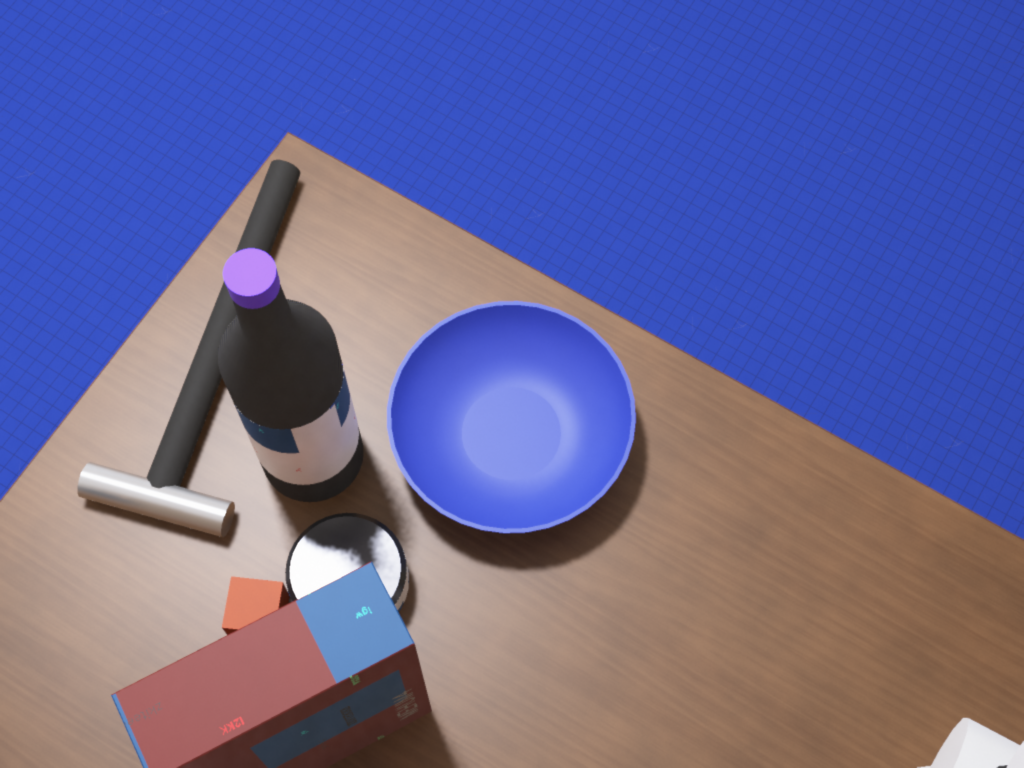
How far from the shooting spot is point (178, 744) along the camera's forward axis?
89.8cm

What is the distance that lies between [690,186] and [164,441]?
1.299 metres

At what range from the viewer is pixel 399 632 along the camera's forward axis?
0.923 meters

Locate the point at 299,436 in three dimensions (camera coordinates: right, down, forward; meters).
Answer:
(-0.139, 0.034, 1.043)

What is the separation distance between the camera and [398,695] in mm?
1013

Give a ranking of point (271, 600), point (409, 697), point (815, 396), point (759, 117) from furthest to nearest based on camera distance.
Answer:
point (759, 117)
point (815, 396)
point (271, 600)
point (409, 697)

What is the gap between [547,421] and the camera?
1.186 metres

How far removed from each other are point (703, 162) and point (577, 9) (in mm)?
322

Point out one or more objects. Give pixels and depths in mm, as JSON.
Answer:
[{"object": "cube", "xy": [251, 601], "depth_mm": 1101}, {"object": "box", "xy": [284, 686], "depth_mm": 911}]

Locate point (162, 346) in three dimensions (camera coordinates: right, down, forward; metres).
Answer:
(-0.266, -0.029, 1.214)

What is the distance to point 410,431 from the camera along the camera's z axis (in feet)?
3.816

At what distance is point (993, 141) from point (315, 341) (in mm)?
1618

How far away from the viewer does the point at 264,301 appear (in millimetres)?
908

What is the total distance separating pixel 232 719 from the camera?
2.965ft

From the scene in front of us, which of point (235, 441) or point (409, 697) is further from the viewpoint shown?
point (235, 441)

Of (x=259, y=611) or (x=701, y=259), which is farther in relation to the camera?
(x=701, y=259)

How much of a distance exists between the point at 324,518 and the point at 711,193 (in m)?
1.303

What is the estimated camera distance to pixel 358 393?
3.935ft
